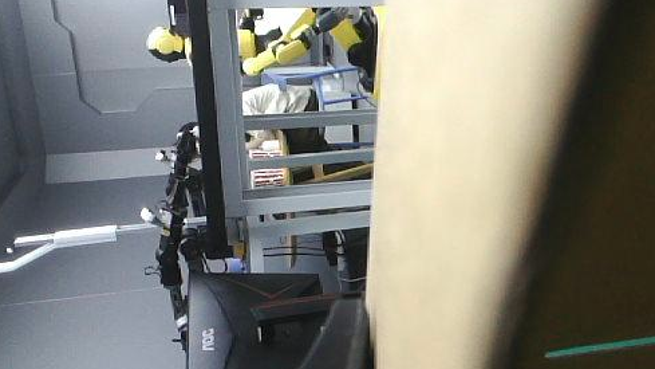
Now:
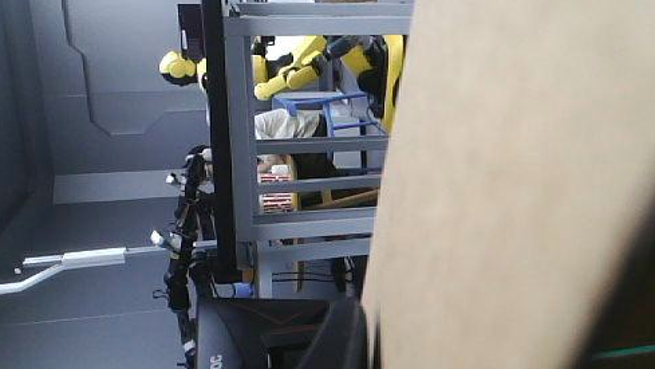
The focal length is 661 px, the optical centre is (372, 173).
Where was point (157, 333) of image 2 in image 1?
[149, 310]
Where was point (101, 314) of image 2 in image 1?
[95, 292]
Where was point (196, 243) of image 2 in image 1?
[186, 219]
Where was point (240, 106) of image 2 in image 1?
[226, 82]
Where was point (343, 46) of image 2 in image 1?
[332, 19]
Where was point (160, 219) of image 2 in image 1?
[151, 196]
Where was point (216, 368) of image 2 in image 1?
[208, 342]
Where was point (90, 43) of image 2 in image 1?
[77, 20]
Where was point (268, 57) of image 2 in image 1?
[257, 31]
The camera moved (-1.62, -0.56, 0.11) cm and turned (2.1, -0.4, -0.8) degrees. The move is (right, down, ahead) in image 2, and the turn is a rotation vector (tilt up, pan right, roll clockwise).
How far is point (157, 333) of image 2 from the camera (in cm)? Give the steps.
Match in image 1: (149, 310)
Lens distortion: small
Without the rotation = (149, 310) rotated by (-2.1, 0.4, 0.8) degrees = (150, 332)
Disparity in x = 150 - 157 = -7 px, too small to triangulate
Depth by eye ≈ 360.6 cm
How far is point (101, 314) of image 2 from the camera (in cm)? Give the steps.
Match in image 1: (95, 292)
Lens distortion: small
Without the rotation = (95, 292) rotated by (-2.1, 0.4, 0.8) degrees = (97, 313)
Disparity in x = 97 - 101 = -4 px, too small to triangulate
Depth by eye ≈ 373.4 cm
